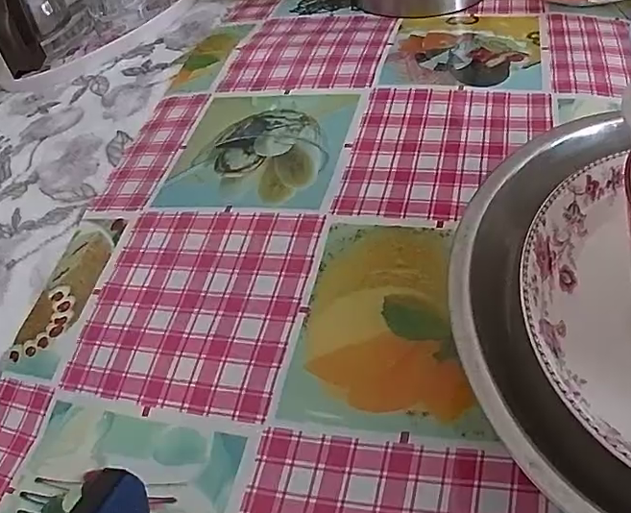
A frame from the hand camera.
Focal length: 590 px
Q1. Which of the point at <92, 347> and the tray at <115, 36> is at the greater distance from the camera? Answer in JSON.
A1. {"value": "tray at <115, 36>"}

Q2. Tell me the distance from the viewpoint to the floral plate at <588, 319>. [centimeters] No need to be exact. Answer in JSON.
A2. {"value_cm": 21}

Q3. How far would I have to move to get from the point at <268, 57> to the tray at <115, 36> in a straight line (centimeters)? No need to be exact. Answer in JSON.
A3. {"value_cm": 20}

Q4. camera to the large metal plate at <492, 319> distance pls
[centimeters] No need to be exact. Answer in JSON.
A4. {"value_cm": 19}

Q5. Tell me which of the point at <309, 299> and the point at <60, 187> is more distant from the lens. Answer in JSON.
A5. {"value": "point at <60, 187>"}

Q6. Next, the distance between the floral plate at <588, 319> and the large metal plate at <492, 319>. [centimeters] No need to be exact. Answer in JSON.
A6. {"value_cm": 5}

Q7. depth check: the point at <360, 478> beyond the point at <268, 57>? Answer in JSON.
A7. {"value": false}

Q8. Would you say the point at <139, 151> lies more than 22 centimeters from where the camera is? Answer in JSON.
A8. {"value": true}

